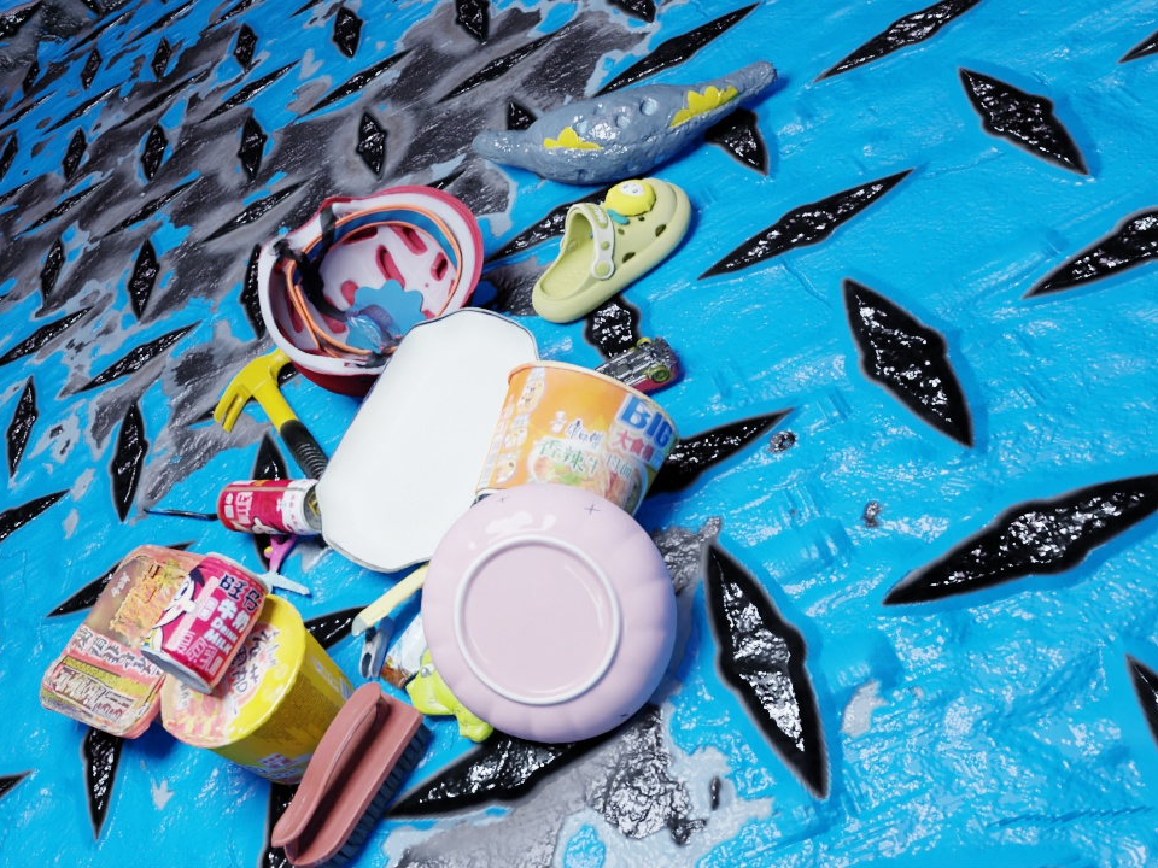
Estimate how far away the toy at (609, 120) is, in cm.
121.1
